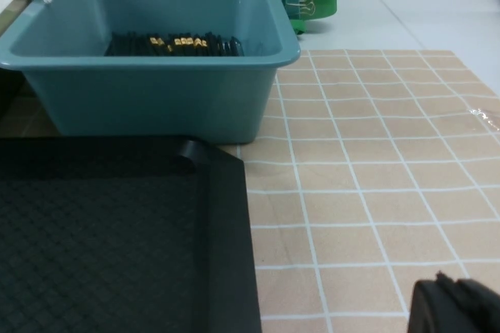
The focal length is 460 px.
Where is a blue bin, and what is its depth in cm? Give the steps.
Pixel: (155, 101)
Edges: (22, 72), (275, 72)
Span in pixels = 275 − 22 = 253 px
Physical span ≈ 17.9 cm
Distance from the camera = focal length × physical span ÷ span in pixels = 460 × 17.9 ÷ 253 = 32.5 cm
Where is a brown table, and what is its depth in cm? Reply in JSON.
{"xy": [400, 195], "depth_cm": 36.4}
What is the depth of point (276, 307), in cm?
27.1
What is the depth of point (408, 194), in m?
0.365
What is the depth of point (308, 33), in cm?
65.0
